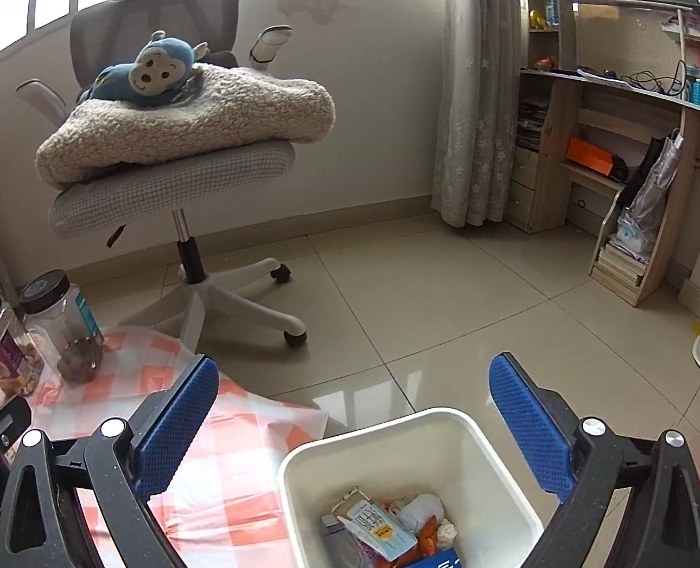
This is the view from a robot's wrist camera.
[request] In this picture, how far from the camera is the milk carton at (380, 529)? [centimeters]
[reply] 36.5 cm
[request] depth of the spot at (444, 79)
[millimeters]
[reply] 1080 mm
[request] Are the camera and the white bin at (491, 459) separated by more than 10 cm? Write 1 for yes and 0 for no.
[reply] 1
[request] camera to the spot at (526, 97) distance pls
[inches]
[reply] 45.8 in
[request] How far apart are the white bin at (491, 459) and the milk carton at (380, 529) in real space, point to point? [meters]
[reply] 0.194 m
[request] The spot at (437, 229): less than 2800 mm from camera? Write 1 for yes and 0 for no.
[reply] 1
